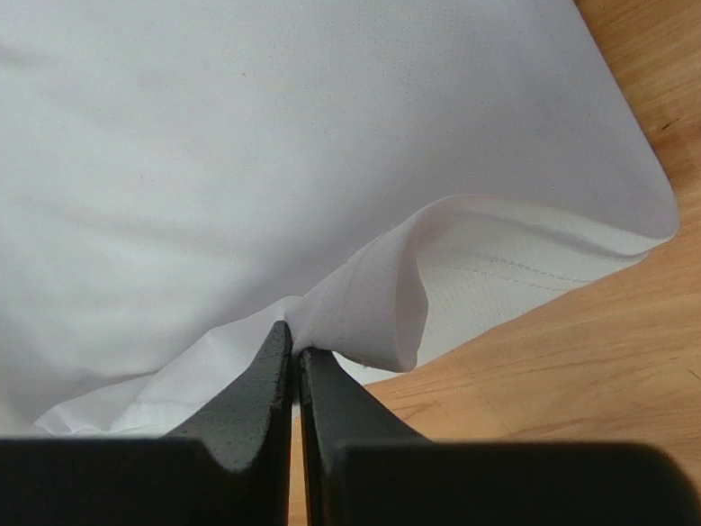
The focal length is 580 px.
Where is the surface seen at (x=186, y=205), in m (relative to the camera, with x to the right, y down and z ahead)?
(-0.078, -0.027, 0.270)

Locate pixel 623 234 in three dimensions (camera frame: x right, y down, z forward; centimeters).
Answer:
(8.1, -0.9, 18.1)

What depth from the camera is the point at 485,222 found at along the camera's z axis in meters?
0.19

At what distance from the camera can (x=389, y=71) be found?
19.5 centimetres

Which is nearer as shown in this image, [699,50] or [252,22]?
[699,50]

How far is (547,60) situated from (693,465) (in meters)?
0.15

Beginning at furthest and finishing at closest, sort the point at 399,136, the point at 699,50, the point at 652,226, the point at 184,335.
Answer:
1. the point at 184,335
2. the point at 399,136
3. the point at 652,226
4. the point at 699,50

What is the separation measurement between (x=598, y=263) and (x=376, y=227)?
0.08 metres

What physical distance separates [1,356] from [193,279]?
27.3cm

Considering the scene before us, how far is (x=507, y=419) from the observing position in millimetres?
246

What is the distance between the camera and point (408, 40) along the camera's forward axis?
18.7 centimetres

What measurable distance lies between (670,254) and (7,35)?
0.30 meters

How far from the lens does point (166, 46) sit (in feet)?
0.76

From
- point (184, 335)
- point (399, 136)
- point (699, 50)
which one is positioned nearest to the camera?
point (699, 50)

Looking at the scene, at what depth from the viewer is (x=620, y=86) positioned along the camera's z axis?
0.17 metres

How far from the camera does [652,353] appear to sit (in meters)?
0.20

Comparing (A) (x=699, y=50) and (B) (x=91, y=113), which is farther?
(B) (x=91, y=113)

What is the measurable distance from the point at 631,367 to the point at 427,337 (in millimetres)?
71

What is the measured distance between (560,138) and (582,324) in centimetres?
6.8

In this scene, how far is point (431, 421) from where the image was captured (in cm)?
26.6

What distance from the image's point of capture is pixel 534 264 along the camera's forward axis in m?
0.20

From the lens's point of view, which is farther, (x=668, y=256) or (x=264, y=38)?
(x=264, y=38)

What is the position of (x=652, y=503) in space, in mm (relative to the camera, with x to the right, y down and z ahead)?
(16, 13, 33)
